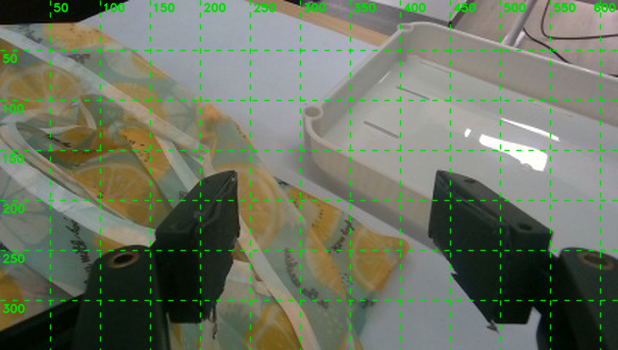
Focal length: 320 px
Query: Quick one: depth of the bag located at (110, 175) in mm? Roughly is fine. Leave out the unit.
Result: 170
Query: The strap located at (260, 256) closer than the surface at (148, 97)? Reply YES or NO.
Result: YES
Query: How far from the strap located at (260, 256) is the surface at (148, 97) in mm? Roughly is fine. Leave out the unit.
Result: 116
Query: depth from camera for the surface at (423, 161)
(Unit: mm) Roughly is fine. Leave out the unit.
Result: 265
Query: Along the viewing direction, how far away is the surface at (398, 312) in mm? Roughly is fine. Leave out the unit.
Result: 193
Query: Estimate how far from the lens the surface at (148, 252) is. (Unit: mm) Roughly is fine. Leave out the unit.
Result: 66
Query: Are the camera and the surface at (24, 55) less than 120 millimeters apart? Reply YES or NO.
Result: NO
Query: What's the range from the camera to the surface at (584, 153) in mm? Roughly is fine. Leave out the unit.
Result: 263
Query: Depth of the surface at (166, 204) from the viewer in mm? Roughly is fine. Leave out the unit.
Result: 169
